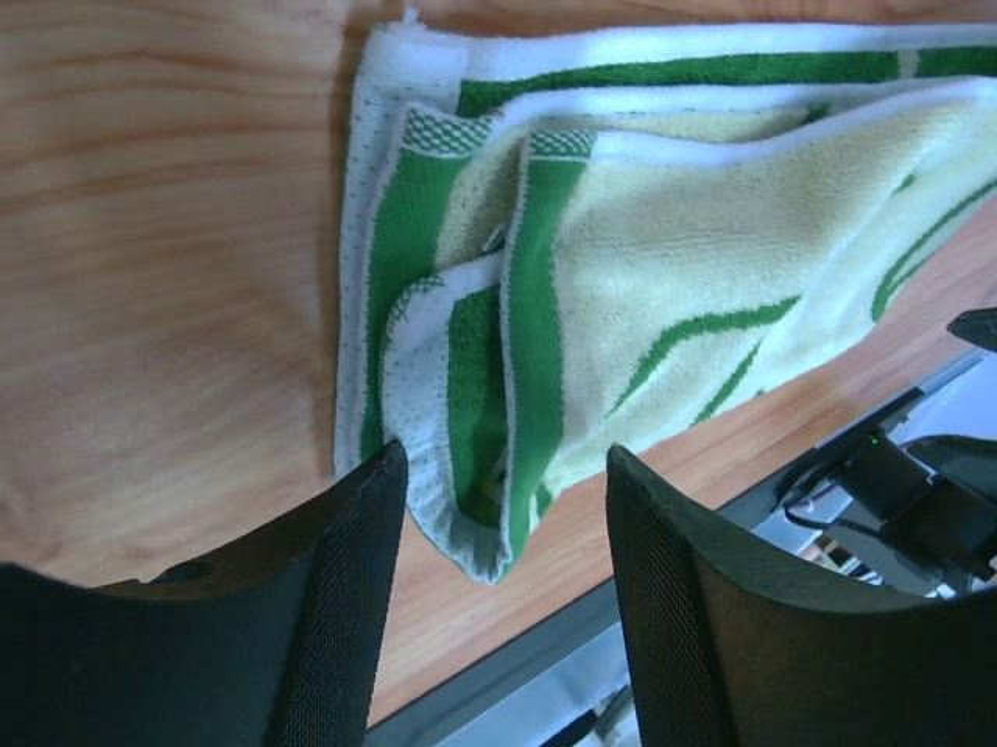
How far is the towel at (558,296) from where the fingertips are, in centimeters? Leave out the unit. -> 4.3
